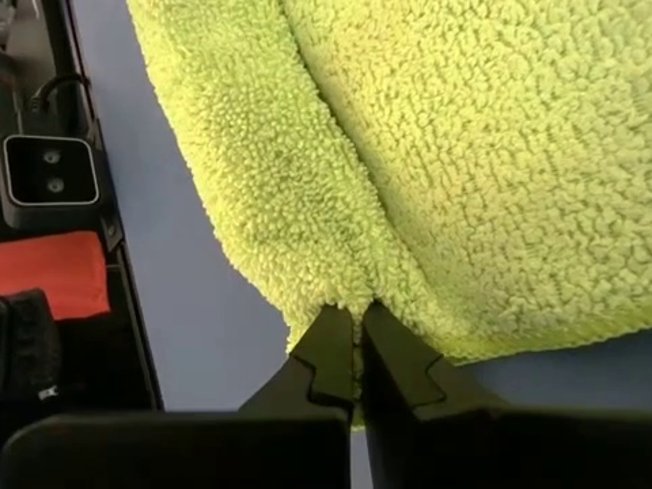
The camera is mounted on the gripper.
Between the surface at <507, 68> and the surface at <224, 143>, which is at greater depth? Tell me briefly.
I think the surface at <224, 143>.
Find the difference in distance from the camera, the surface at <419, 280> versus the surface at <591, 228>. Tell me briefly.
Roughly 2.4 cm.
Where along the depth axis is the surface at <243, 120>, counting from the camera? Tell me briefly.
12.3 cm, roughly.
At what distance from the camera does the surface at <624, 344> appear? Tell me briefly.
That's 8.8 cm.
